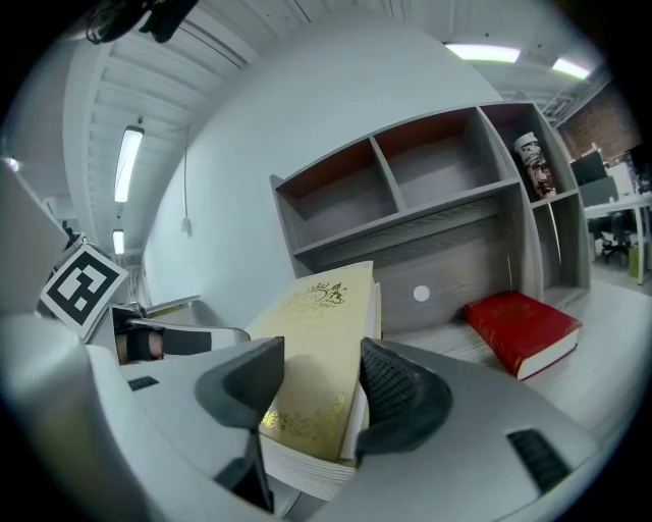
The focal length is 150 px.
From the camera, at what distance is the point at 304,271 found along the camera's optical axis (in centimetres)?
45.1

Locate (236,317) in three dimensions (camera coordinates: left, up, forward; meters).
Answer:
(0.512, -0.327, 0.781)

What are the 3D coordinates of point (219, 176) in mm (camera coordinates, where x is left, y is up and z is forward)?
(649, 508, 759)

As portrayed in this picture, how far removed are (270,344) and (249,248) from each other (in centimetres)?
70.1

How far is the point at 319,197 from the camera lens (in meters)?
0.51

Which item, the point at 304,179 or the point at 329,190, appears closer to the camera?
the point at 304,179

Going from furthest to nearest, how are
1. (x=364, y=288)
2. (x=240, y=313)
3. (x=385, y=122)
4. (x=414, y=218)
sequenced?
(x=240, y=313) > (x=385, y=122) > (x=414, y=218) > (x=364, y=288)

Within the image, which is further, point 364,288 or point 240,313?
point 240,313

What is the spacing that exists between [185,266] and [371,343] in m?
1.52

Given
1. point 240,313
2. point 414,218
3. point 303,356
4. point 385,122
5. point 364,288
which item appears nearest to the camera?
point 303,356

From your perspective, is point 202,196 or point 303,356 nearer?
point 303,356

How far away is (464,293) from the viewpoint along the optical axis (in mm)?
355

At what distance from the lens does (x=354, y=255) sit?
47.1 centimetres

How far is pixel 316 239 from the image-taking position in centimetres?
53.1

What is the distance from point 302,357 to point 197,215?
4.141 feet

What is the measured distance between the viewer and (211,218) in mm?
810

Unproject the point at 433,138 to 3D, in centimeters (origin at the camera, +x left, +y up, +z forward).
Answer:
(-30.7, 35.1, 31.9)

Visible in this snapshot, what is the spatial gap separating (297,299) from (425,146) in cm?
54.0

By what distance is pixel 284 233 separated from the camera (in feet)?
1.39

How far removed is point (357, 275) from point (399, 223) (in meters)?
0.30

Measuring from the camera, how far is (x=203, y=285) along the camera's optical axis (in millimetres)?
914

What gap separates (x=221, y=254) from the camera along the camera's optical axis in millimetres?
785

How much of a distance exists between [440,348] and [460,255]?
0.26 metres
